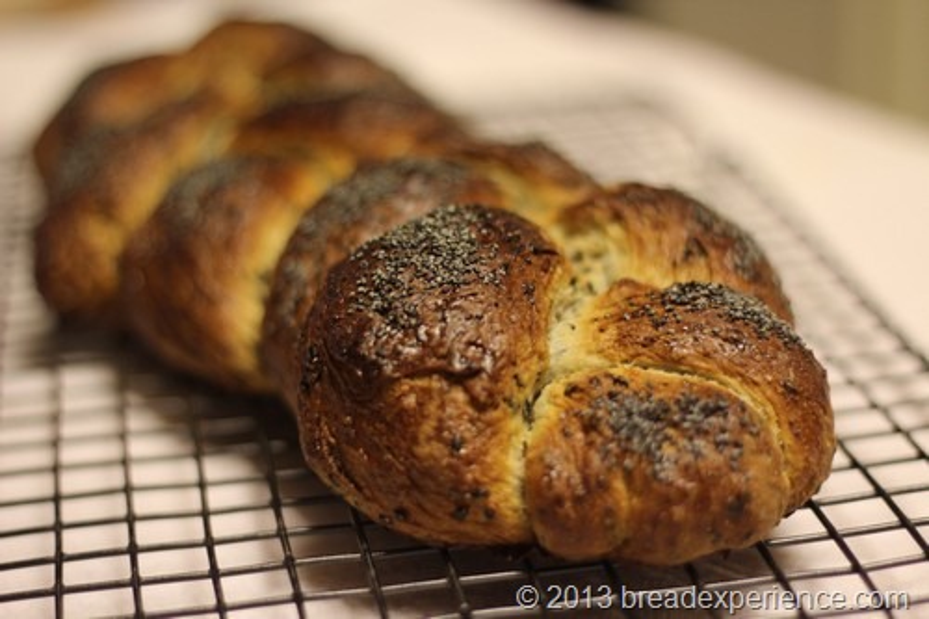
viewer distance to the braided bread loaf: 46.3cm
